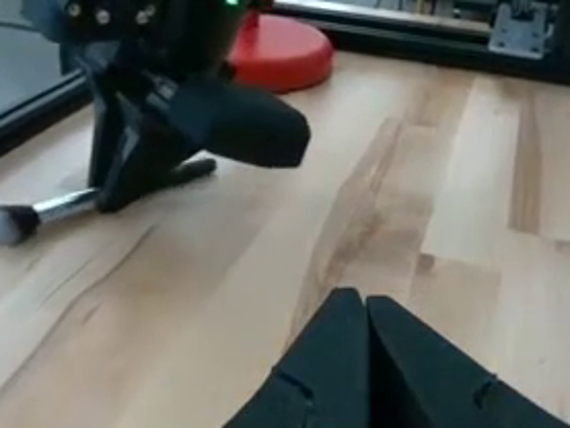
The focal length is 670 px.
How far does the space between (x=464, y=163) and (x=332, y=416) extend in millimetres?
409

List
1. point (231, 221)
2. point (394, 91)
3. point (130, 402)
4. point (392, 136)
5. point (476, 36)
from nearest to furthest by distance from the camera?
point (130, 402), point (231, 221), point (392, 136), point (394, 91), point (476, 36)

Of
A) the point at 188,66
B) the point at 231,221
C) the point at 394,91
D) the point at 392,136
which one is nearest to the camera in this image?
the point at 188,66

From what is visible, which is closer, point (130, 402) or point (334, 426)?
point (334, 426)

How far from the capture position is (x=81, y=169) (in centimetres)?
42.3

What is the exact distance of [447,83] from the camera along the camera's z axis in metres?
0.591

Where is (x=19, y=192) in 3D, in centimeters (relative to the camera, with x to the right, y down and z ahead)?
(-15.5, -1.3, 39.5)

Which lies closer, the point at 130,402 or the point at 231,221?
the point at 130,402

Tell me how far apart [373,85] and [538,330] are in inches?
12.60

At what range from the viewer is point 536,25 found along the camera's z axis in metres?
0.645

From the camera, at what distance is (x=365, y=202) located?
15.86 inches

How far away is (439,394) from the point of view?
7.1 centimetres

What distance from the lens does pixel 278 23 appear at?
628mm

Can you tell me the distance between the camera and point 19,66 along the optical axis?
2.885 metres

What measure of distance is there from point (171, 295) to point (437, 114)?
0.974 ft

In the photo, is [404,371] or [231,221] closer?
[404,371]

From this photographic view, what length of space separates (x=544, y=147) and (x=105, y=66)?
1.036ft

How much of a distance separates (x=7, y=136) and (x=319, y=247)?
22.9cm

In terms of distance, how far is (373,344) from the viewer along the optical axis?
85mm

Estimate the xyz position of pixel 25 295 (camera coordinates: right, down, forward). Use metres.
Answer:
(-0.121, 0.038, 0.315)

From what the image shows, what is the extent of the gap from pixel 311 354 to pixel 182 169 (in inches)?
13.40

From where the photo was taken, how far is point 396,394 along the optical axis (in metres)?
0.080

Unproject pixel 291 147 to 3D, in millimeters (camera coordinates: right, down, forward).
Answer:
(3, -33, 334)
